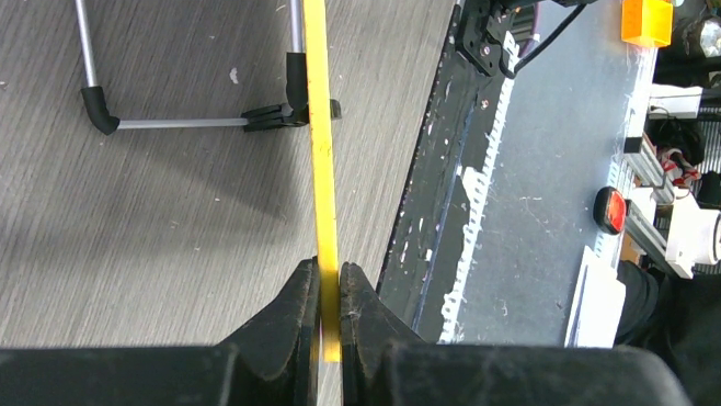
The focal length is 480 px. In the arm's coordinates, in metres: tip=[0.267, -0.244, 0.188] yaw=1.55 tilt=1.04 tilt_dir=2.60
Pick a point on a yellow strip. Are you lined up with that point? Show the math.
Yellow strip: at (323, 211)
Where the gripper would land if lowered straight down: (141, 239)
Error right in the image ~ -0.011 m, ignoring height (the point only appears right of the landing spot because of the viewpoint)
Error up in the image ~ 0.019 m
Image right, in the arm's axes = (cos(yaw), sin(yaw)) = (cos(1.55), sin(1.55)) = (0.021, 1.000)
Image up, in the arm's axes = (-sin(yaw), cos(yaw)) = (-1.000, 0.021)
Move = error right * image right + error up * image up = -0.011 * (0.021, 1.000) + 0.019 * (-1.000, 0.021) = (-0.019, -0.011) m
Goal = tip + move = (0.267, -0.244) + (-0.019, -0.011) = (0.248, -0.255) m
Distance to move = sqrt((-0.019)**2 + (-0.011)**2) = 0.022 m
Lined up (within 0.02 m)? 0.022 >= 0.02, so no
